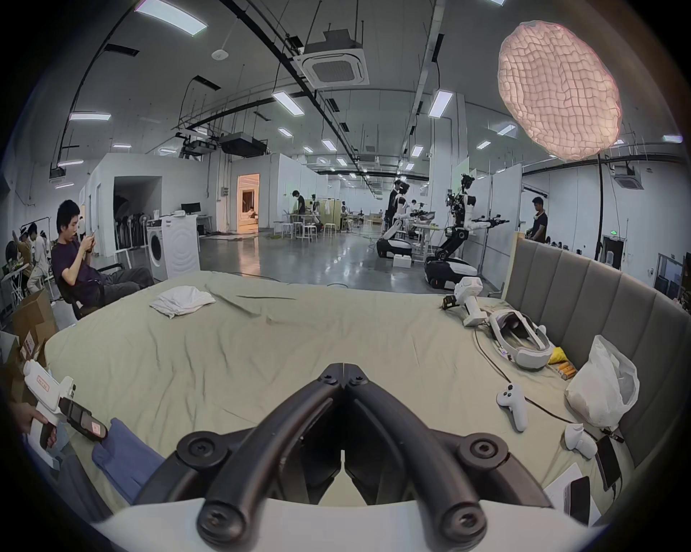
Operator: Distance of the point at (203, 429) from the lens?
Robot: 24.6 centimetres.
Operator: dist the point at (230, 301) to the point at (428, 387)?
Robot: 77.3 centimetres.
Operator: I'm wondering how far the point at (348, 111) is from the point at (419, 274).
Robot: 624.3 centimetres.
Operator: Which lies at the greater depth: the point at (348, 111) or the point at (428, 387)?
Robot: The point at (348, 111).
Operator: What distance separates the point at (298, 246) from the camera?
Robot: 468.4 centimetres.
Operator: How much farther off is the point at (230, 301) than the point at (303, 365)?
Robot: 28.6 centimetres.
